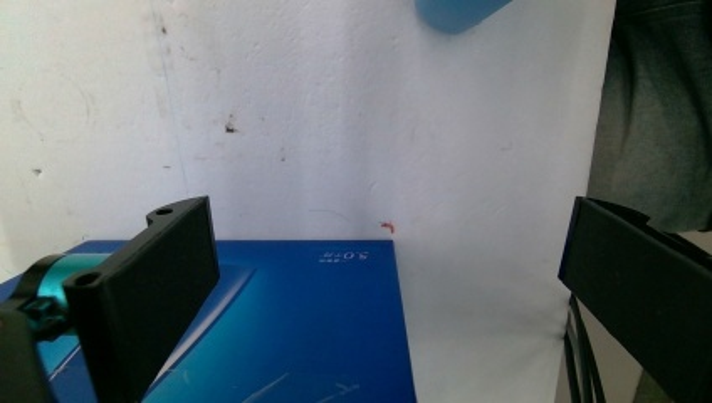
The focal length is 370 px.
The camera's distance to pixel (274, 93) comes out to 24.8 centimetres.
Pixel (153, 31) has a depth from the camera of 24.0 centimetres.
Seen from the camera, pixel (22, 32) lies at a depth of 24.3 centimetres.
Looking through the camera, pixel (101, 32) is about 24.1 centimetres away.
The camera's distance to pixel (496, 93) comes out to 24.4 centimetres.
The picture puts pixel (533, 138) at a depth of 25.2 centimetres.
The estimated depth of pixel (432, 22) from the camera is 23.3 centimetres.
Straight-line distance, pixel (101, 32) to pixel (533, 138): 30.1 centimetres.
